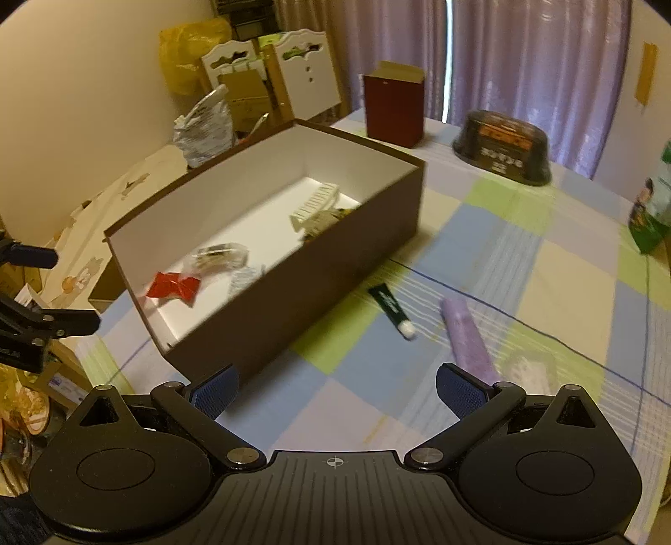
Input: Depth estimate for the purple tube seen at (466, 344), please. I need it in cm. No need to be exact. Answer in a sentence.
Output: The purple tube seen at (466, 344) has a depth from the camera of 30 cm.
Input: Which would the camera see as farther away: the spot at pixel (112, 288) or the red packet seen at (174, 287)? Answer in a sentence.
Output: Depth comparison of the spot at pixel (112, 288) and the red packet seen at (174, 287): the farther is the spot at pixel (112, 288).
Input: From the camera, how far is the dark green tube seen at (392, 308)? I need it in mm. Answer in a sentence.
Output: The distance between the lens and the dark green tube seen at (392, 308) is 343 mm.
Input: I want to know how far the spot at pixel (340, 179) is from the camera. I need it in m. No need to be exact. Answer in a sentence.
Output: The z-distance from the camera to the spot at pixel (340, 179) is 0.47 m.
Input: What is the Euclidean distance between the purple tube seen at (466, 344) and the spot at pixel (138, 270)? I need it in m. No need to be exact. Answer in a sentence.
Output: The segment joining the purple tube seen at (466, 344) and the spot at pixel (138, 270) has a length of 0.43 m.
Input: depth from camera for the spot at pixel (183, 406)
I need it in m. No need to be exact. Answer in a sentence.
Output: The spot at pixel (183, 406) is at a depth of 0.08 m.
